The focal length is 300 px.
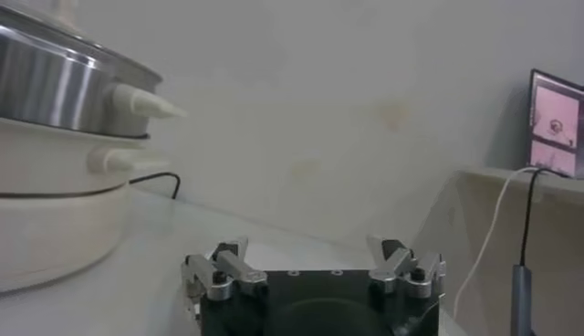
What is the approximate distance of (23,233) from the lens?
245 mm

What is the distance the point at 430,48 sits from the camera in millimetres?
672

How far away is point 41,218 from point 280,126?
467 millimetres

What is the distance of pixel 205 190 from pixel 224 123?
0.151 m

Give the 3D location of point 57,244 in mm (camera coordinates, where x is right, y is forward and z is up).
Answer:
(-216, 271, -64)

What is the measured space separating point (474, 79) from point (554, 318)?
49.9 centimetres

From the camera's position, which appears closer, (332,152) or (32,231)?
(32,231)

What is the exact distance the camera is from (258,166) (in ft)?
2.171

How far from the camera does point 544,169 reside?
24.43 inches

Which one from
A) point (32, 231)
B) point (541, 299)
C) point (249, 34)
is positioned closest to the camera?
point (32, 231)

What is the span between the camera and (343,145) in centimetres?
67.4

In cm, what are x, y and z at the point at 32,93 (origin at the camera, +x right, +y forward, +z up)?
(-19.0, 21.6, 5.8)

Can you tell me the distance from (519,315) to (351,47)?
567mm

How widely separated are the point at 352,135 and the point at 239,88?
26.9cm

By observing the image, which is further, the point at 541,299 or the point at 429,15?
the point at 429,15

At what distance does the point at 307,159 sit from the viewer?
669 millimetres

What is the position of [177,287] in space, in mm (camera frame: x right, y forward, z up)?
(-133, 341, -129)

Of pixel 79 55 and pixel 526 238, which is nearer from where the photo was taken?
pixel 79 55

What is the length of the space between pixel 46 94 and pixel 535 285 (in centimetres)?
64.3

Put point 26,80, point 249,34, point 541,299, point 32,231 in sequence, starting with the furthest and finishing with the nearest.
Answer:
1. point 249,34
2. point 541,299
3. point 32,231
4. point 26,80

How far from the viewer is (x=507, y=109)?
70.5cm

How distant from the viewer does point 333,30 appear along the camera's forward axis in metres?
0.649

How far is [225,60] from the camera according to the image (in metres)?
0.641
